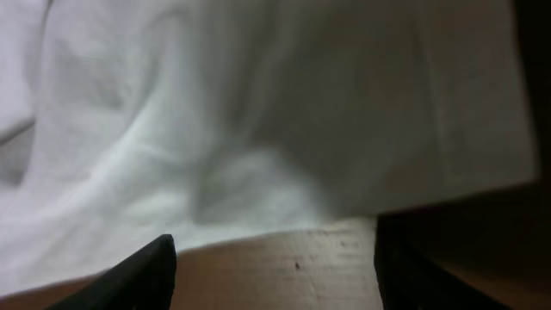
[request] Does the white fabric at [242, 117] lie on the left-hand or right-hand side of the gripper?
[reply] left
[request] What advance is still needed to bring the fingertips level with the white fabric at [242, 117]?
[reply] 2.1 centimetres
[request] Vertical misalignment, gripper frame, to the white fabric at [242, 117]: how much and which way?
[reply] up 4.2 centimetres
